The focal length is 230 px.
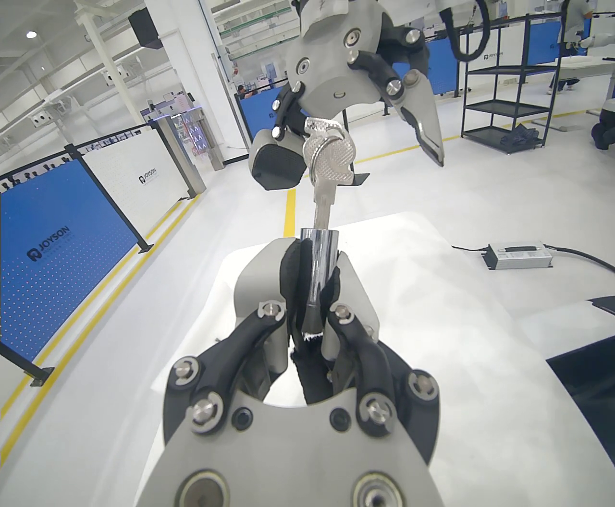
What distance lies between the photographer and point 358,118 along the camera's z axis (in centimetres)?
471.4

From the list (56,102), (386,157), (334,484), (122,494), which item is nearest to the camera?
(334,484)

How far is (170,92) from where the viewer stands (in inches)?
179.85

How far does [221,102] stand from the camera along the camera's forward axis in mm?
4216

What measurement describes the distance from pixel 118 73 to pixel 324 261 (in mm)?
6199

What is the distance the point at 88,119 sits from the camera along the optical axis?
4221 millimetres

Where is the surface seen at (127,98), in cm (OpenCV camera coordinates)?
(-327.7, -312.0, 424.9)

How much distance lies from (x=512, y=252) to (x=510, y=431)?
4.080 ft

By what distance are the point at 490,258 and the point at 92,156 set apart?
3.303 m

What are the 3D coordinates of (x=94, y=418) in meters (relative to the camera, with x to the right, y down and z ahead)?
(-1.020, 0.821, 1.079)

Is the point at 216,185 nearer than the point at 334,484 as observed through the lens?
No

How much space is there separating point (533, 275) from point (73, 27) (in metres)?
7.159

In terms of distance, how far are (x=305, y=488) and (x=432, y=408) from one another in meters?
0.041

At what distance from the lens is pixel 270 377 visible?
0.310ft

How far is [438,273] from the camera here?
1.492 feet

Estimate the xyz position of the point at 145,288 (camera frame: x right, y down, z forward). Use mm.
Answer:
(-1282, 264, 1945)

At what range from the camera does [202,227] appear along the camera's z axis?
8.719 feet

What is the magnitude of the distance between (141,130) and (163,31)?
220.7 centimetres

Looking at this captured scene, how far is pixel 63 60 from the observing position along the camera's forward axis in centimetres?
371.6

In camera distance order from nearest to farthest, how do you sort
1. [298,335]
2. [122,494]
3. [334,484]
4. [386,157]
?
[334,484] < [298,335] < [122,494] < [386,157]

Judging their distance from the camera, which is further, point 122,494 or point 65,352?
point 65,352

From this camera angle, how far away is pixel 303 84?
161 millimetres
